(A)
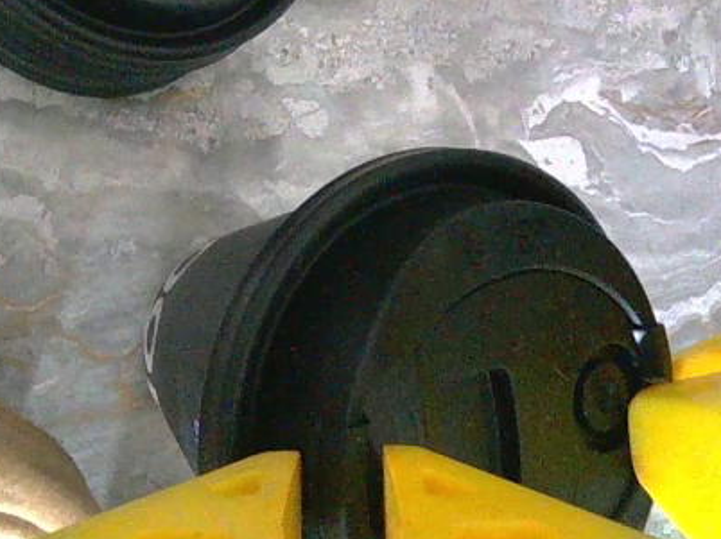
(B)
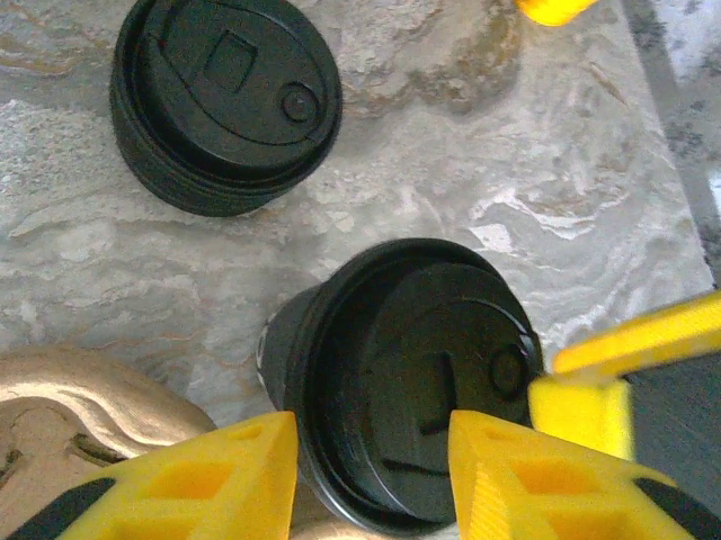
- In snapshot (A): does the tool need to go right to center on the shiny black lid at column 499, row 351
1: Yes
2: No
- 1
